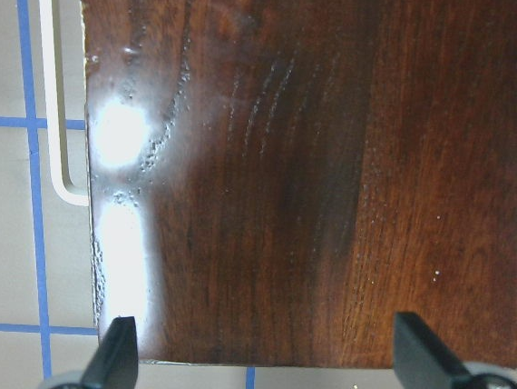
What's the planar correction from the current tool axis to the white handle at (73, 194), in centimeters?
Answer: 11.5 centimeters to the left, then 3.0 centimeters up.
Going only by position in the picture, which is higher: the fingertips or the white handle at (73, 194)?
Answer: The white handle at (73, 194).
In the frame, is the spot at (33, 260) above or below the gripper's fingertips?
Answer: Above.
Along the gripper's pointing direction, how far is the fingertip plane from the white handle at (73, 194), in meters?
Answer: 0.118 meters.
